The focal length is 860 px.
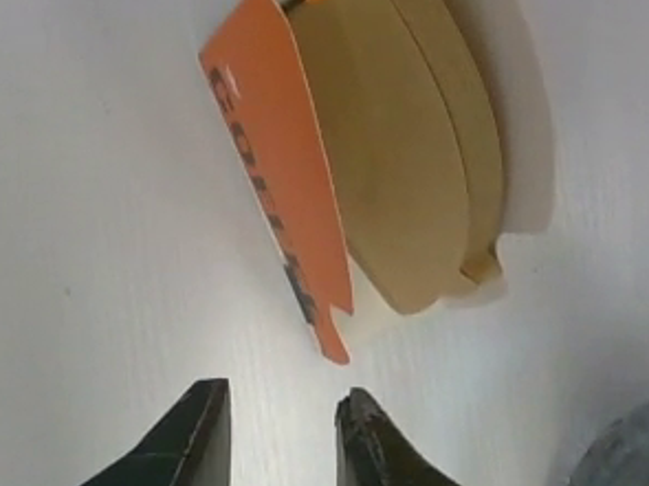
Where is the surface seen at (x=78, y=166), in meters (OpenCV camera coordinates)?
(-0.093, -0.029, 0.320)

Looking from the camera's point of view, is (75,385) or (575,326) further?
(575,326)

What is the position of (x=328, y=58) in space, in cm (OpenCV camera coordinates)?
(0.1, -4.7, 22.4)

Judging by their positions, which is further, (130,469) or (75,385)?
(75,385)

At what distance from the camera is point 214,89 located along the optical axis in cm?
31.8

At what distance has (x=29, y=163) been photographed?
1.040 feet

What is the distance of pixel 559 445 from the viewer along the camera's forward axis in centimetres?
36.5

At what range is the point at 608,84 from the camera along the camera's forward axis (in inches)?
13.81

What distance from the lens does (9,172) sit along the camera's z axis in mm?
316

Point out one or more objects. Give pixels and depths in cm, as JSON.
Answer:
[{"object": "orange-and-white pack", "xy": [383, 135], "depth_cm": 25.2}]

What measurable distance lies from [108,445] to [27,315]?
61 mm

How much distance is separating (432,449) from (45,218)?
0.595ft

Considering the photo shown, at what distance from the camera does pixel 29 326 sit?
0.323 m

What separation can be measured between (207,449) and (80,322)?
0.229 metres

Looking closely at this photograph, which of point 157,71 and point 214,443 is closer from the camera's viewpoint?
point 214,443

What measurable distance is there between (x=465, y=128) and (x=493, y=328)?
131 millimetres

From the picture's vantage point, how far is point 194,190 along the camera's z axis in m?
0.328

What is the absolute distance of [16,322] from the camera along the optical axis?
0.322m
